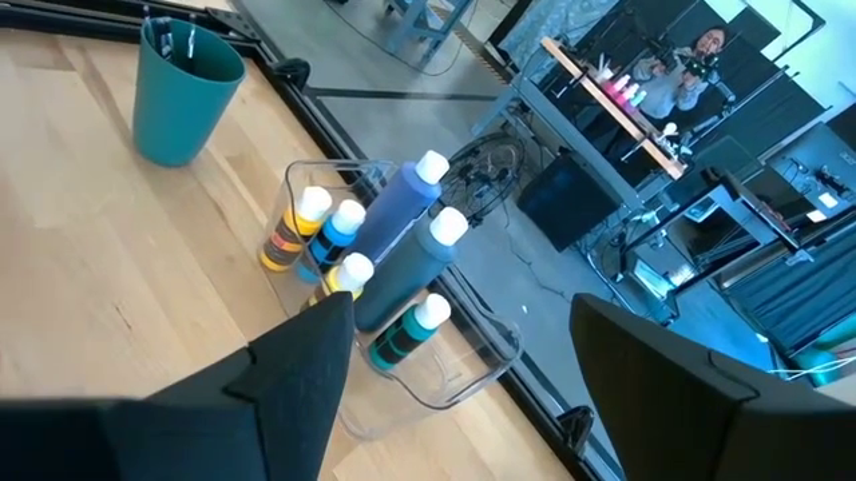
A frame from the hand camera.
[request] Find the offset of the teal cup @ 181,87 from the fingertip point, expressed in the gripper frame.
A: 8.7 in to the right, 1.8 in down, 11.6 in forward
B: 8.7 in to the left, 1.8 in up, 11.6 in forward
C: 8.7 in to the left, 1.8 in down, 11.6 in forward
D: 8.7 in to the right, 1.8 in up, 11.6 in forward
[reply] B
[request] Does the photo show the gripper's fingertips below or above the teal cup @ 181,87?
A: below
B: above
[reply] A
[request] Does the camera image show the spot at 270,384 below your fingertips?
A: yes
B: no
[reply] A
